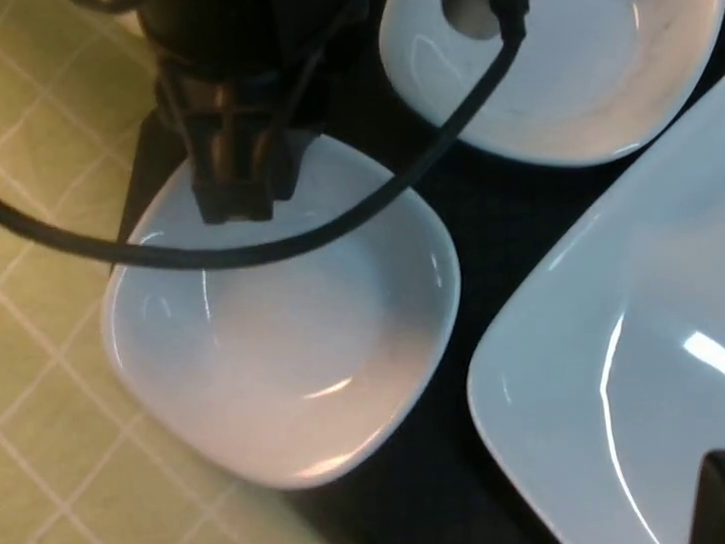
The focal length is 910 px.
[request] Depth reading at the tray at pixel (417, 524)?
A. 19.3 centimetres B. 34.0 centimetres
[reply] B. 34.0 centimetres
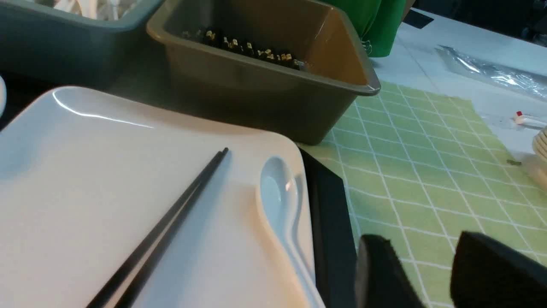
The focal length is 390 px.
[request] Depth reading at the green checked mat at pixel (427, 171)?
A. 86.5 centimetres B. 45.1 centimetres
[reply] B. 45.1 centimetres
